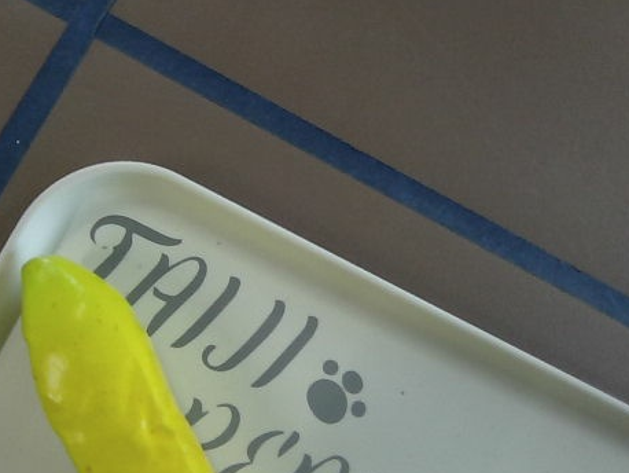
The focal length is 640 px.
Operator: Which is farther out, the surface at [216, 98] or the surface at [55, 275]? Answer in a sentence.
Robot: I'd go with the surface at [216, 98].
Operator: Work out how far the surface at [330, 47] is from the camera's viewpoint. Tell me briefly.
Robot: Somewhere near 219mm.
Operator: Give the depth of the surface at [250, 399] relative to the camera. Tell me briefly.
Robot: About 201mm.
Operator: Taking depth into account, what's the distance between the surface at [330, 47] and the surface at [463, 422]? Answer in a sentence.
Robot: It comes to 133mm.
